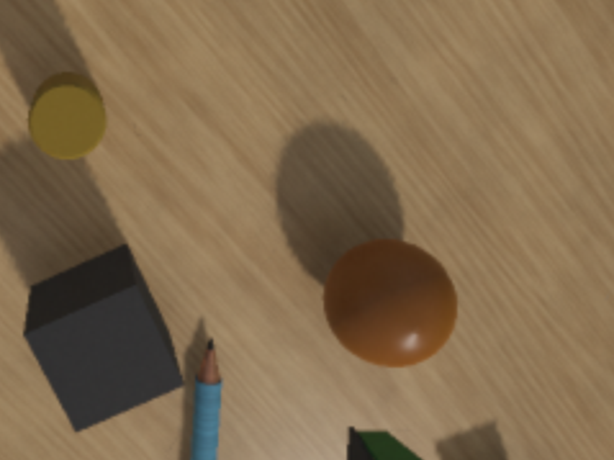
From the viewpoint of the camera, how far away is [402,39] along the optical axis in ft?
0.875

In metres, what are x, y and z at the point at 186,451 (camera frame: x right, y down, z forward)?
(-0.048, 0.085, 0.294)

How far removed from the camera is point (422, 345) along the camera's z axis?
0.842 ft

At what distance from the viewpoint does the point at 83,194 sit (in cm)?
25.0

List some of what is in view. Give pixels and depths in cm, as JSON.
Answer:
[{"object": "cylinder", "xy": [68, 116], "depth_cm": 21.4}, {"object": "ball", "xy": [389, 304], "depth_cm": 25.1}, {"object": "block", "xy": [101, 337], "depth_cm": 22.8}]

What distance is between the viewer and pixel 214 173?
26.2 centimetres

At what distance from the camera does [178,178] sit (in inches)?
10.19

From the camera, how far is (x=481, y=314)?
0.311m

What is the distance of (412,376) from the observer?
31.1 centimetres

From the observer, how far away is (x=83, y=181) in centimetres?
24.9
